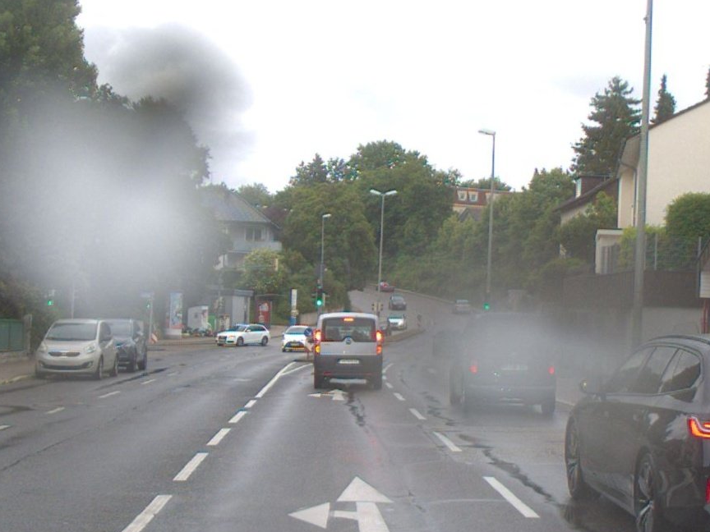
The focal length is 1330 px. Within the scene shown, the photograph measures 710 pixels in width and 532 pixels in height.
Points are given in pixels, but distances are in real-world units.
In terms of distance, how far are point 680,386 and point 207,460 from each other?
7.97 metres

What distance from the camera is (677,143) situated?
54194mm

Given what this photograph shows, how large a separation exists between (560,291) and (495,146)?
27.0 feet

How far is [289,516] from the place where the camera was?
10777mm

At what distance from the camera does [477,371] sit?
79.9 ft

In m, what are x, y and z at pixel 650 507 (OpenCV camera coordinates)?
(1.87, 1.46, 8.37)

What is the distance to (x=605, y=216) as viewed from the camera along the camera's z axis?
6979cm

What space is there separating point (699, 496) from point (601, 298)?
136 feet

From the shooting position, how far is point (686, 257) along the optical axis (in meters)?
44.3

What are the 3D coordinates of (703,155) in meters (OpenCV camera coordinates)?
(14.13, -4.25, 54.01)

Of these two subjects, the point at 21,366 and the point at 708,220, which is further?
the point at 708,220

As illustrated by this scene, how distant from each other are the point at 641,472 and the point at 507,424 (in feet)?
42.8

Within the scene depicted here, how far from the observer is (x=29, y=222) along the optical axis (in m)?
46.2

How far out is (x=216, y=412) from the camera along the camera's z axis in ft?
77.2

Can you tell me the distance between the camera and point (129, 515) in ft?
34.9

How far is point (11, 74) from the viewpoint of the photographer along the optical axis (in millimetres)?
48558

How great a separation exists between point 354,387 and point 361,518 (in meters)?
23.0

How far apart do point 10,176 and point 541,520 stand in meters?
36.0

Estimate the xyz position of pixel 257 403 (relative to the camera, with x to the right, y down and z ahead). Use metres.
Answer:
(-1.94, 2.61, 26.36)
